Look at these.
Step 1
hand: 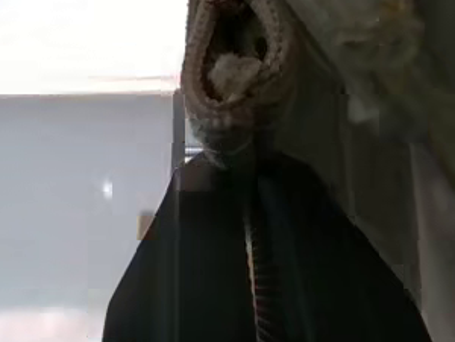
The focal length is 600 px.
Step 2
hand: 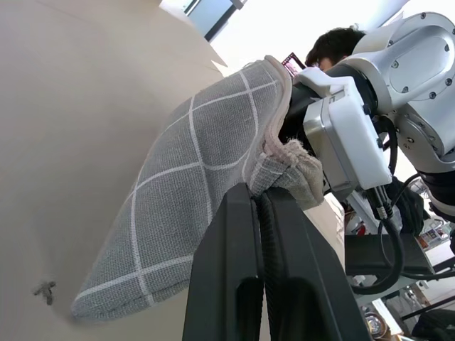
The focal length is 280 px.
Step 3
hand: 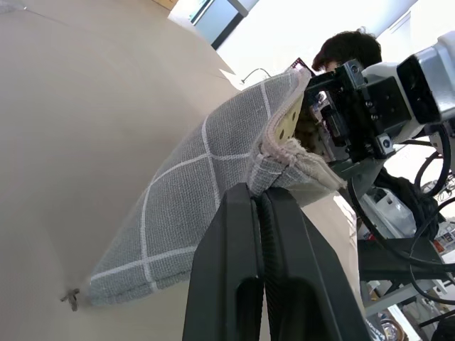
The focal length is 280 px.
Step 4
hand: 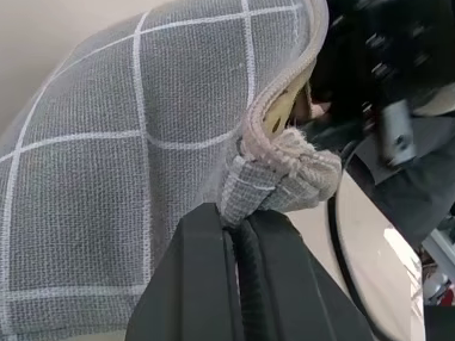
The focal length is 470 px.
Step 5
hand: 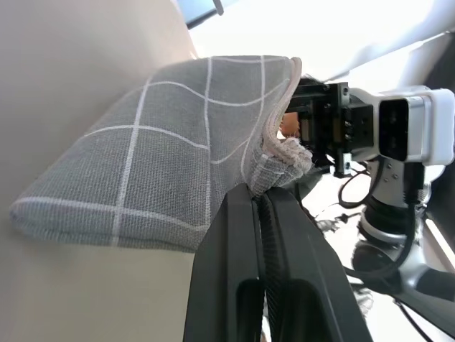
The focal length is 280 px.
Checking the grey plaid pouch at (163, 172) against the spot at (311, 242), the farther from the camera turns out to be the grey plaid pouch at (163, 172).
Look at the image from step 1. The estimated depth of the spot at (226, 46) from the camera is 0.085 metres.
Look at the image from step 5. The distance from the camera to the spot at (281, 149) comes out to 0.080 metres.
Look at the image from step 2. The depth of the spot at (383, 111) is 0.193 metres.
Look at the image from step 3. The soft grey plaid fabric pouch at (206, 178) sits 0.126 metres from the camera.
